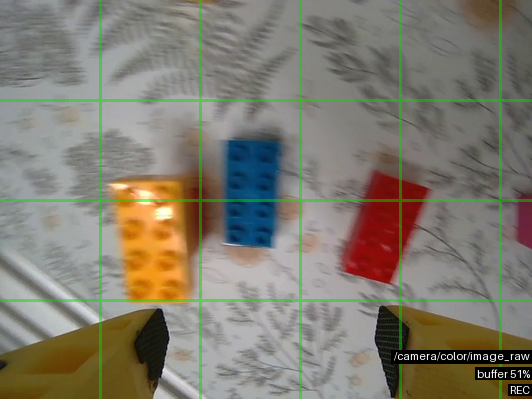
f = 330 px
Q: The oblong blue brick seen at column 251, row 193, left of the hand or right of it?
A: left
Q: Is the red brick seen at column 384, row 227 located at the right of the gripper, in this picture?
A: yes
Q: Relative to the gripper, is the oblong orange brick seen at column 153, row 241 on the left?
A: yes
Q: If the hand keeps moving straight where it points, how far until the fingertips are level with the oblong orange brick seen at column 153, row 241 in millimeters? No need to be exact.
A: 63 millimetres
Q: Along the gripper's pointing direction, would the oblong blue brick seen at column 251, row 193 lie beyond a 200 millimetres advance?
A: no
